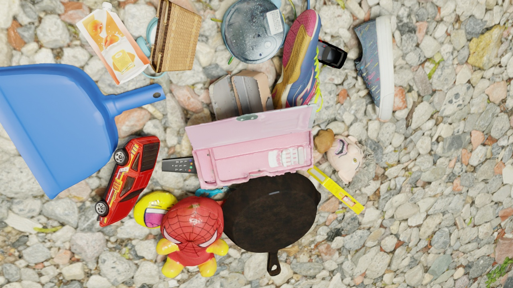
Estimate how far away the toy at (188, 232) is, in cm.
76.8
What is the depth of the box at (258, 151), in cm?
68.9
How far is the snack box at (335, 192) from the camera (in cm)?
88.6
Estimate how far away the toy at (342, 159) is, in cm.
84.6
